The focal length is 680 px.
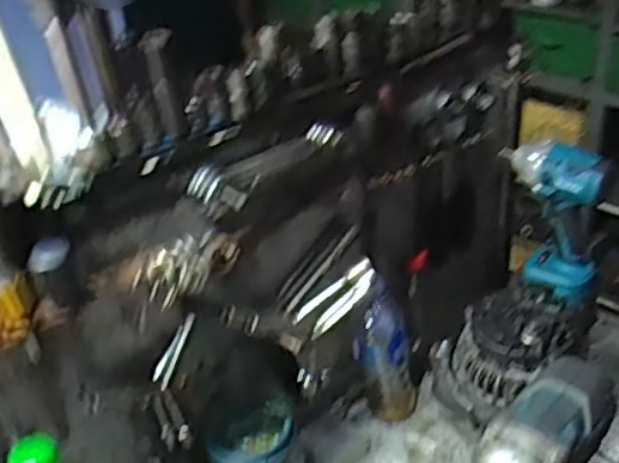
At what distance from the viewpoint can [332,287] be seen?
0.713 m

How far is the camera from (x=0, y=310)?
50.7 centimetres

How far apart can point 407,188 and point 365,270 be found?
144 millimetres

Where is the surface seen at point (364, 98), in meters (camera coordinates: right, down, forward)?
(0.061, -0.136, 0.729)

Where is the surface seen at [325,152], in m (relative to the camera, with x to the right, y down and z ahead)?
(0.018, -0.075, 0.681)

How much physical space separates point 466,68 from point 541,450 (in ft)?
1.821

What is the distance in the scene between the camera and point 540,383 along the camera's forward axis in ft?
1.414

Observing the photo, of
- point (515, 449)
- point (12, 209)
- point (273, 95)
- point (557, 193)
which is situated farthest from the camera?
point (557, 193)

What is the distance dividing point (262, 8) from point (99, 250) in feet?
6.830

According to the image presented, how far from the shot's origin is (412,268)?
844 millimetres

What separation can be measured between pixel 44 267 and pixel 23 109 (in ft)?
0.412

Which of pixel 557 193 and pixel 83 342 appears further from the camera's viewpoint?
pixel 557 193

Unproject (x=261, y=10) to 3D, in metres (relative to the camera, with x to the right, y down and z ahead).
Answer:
(-0.142, -0.748, 2.517)

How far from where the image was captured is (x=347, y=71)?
2.362 feet

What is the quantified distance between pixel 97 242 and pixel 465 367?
393mm

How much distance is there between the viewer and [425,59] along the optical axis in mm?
772

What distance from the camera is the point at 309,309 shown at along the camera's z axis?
27.93 inches

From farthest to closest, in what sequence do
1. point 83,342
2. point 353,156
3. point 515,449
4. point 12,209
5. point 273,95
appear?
point 353,156 > point 273,95 > point 83,342 > point 12,209 > point 515,449

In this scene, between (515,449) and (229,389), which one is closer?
(515,449)

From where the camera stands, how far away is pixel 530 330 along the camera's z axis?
0.685 m

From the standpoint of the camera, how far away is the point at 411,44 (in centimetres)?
76.8

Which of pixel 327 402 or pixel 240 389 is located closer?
pixel 240 389

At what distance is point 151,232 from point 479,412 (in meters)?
0.390
